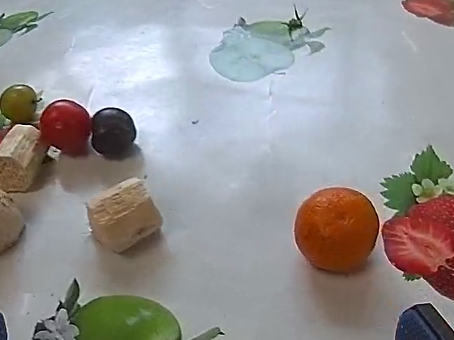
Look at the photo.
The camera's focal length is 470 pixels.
Q1. Any idea how wide the big orange near 336,226 is? Use cm. Number only.
A1. 3.6

Q2. Quick one: depth of the big orange near 336,226? Use cm. Number only.
A2. 18.4

